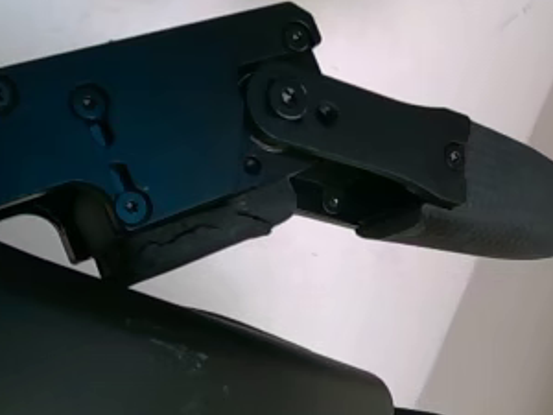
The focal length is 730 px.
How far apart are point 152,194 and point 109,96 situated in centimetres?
1.2

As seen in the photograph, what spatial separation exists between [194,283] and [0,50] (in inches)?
5.24

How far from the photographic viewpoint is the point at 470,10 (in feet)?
1.594

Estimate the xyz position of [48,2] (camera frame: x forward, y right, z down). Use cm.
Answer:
(20.0, -6.1, -5.5)

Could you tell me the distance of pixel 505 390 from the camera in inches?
34.86

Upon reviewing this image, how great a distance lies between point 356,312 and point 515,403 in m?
0.505

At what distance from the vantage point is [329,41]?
33.3 centimetres

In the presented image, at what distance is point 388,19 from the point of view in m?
0.379

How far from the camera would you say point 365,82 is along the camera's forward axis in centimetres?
37.9

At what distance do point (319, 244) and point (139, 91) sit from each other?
12.23 inches

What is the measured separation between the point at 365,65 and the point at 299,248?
0.329 ft

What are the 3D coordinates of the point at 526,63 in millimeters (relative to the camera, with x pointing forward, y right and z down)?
(664, 236, -136)

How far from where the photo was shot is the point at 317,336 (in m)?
0.425

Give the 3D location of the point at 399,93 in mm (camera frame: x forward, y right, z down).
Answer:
(421, 73, -67)

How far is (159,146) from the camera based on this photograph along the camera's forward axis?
0.273 feet

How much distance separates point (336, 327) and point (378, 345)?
9.4 cm

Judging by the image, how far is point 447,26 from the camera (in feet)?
1.496

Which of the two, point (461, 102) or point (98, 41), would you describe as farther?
point (461, 102)

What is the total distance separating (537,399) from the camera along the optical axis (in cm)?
87.2
